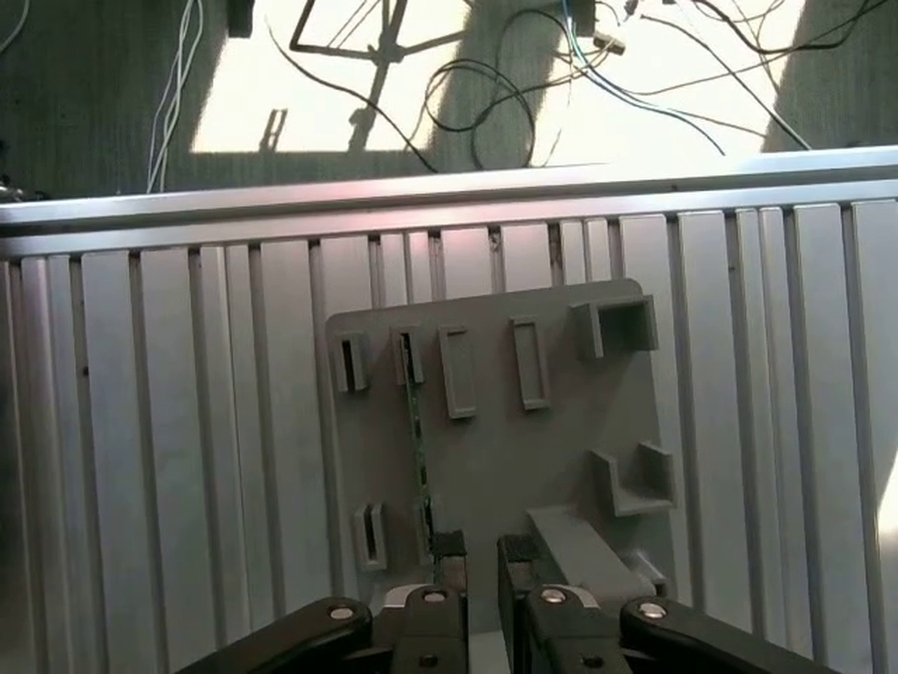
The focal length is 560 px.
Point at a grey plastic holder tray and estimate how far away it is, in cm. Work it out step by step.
Pixel: (535, 378)
Edge pixels: (340, 480), (659, 442)
Size in pixels = √((659 − 340)² + (480 − 442)²) = 321 px
True size ≈ 20.7 cm
Distance = focal length × true size / size in pixels = 560 × 20.7 / 321 = 36.1 cm
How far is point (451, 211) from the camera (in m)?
0.37
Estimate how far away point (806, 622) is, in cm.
36.6
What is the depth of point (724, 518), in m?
0.36
